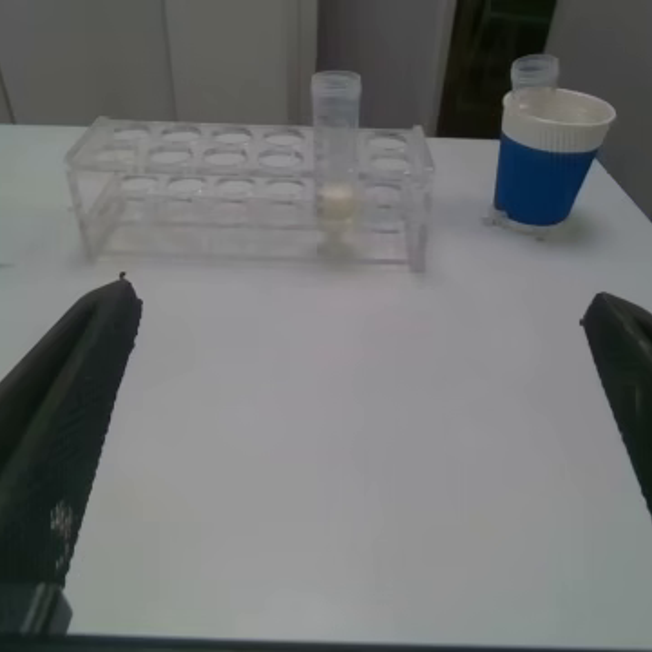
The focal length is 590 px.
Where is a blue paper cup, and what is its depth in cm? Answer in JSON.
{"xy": [556, 118], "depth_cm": 43.0}
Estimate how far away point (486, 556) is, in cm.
25.0
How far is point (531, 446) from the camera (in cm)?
29.5
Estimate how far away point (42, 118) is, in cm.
140.2
